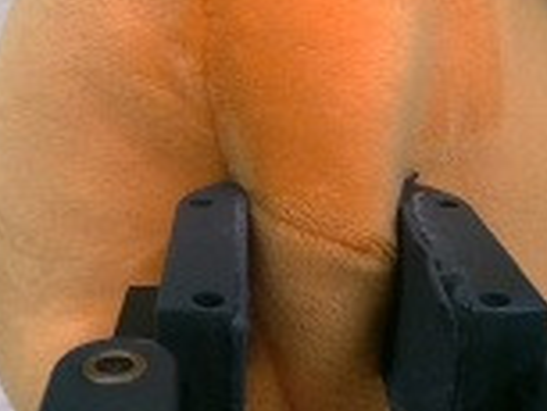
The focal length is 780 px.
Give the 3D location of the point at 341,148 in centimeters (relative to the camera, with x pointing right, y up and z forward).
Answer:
(0.8, 0.7, 9.6)

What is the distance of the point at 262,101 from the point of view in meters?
0.11

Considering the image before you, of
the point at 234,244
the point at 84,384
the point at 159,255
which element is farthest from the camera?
the point at 159,255

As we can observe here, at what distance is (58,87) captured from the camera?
10.8 cm

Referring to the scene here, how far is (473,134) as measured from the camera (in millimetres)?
112

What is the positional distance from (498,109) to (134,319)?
0.06 meters

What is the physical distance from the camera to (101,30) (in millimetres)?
104

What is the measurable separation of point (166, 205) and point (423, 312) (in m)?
0.04

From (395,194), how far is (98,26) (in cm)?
4.5

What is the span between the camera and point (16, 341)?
12.0cm

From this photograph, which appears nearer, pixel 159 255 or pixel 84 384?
pixel 84 384

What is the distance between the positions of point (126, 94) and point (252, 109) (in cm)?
1.8

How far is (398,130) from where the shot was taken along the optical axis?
99 mm

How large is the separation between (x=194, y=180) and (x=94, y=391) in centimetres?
4.8

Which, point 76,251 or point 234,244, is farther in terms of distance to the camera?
point 76,251

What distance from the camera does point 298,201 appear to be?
0.318 feet

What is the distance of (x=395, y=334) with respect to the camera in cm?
9.8

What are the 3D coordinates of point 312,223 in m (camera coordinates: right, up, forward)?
(0.005, -0.002, 0.096)

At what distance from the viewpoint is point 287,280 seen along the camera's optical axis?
0.10 m

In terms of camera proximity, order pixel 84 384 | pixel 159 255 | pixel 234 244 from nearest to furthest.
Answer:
1. pixel 84 384
2. pixel 234 244
3. pixel 159 255

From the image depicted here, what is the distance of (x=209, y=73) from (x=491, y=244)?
45mm

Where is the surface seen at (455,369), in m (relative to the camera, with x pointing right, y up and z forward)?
(0.018, -0.016, 0.076)
